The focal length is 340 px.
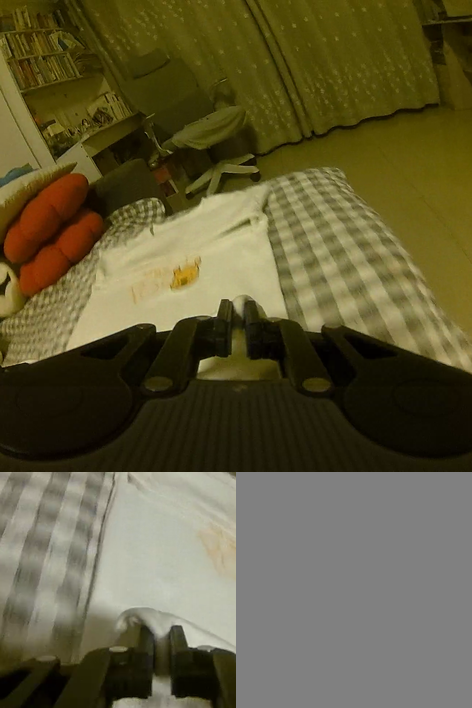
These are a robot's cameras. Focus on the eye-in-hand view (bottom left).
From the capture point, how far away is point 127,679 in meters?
0.096

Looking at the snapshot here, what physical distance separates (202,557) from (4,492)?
0.648ft

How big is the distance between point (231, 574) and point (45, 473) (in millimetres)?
210

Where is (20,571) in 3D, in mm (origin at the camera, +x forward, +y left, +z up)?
(218, 65, 12)

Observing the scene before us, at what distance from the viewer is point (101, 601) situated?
0.779 ft

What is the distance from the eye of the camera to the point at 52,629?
209mm

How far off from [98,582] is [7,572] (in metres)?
0.067

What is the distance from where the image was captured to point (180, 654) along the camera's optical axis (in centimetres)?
10.8

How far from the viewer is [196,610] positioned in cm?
28.1

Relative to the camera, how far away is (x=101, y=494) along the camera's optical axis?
0.985 feet

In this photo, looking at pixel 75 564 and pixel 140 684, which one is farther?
pixel 75 564

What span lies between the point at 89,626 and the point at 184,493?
0.214 meters

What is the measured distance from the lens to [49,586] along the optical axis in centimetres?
22.3

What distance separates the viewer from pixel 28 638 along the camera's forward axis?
19.7cm

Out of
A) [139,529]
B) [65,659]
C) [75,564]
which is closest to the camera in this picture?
[65,659]

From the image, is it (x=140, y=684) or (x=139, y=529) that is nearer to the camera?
(x=140, y=684)

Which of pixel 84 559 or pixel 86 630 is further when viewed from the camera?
pixel 84 559

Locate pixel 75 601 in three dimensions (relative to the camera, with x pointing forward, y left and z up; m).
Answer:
(0.229, 0.029, -0.008)

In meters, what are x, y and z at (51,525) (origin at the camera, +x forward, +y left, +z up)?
(0.250, 0.052, 0.048)

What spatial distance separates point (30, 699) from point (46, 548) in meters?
0.174

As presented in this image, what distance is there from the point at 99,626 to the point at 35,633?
0.151 ft

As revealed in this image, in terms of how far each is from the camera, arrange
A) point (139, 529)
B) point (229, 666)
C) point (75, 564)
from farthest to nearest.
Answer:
point (139, 529) → point (75, 564) → point (229, 666)

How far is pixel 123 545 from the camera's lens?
27.5cm
